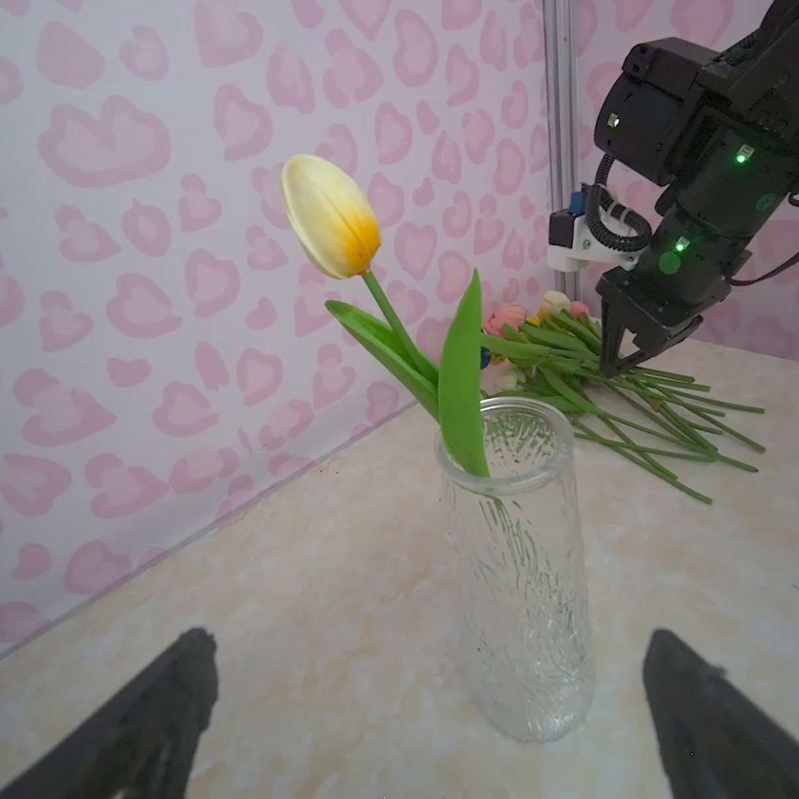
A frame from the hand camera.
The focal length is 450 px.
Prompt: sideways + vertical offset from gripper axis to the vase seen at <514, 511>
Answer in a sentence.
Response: To center the vase seen at <514, 511> on the tool axis, the gripper moves 4.3 centimetres to the right and 4.5 centimetres down.

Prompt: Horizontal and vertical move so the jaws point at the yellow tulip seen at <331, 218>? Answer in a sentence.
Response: 3.2 centimetres to the left and 6.9 centimetres up should do it.

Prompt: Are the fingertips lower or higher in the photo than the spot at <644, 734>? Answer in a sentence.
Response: In the photo, the fingertips appear higher than the spot at <644, 734>.

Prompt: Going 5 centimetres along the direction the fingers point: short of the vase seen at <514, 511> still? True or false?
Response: true

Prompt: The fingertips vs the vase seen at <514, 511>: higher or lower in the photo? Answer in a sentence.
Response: In the photo, the fingertips appear lower than the vase seen at <514, 511>.

